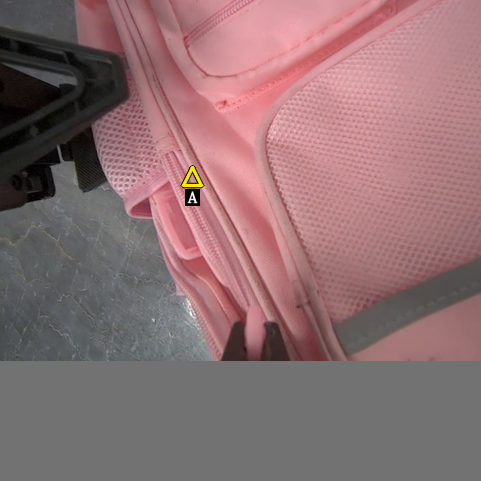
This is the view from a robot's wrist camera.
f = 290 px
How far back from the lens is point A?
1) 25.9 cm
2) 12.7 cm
2
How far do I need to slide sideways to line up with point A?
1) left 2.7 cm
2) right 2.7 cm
1
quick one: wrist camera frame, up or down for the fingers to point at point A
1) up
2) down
1
